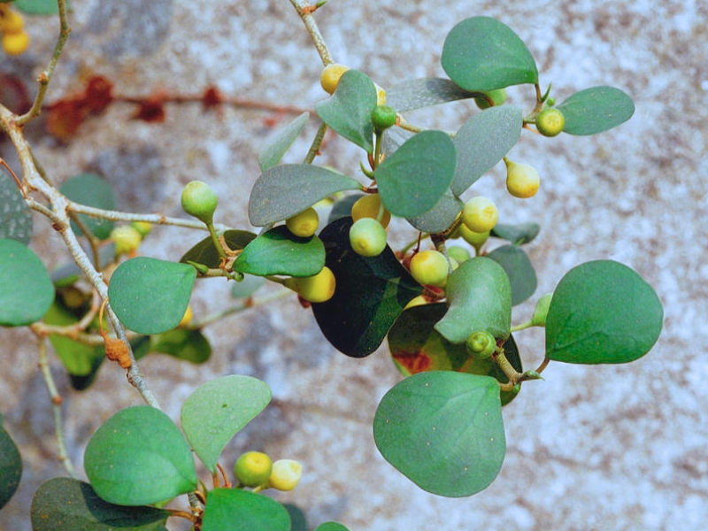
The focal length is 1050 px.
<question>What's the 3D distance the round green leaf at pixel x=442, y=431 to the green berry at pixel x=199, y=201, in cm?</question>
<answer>About 9.2 centimetres.</answer>
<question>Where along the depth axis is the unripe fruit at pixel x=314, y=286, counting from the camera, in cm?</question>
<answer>Roughly 29.8 centimetres from the viewpoint.</answer>
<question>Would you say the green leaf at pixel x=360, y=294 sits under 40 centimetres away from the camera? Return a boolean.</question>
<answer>true</answer>
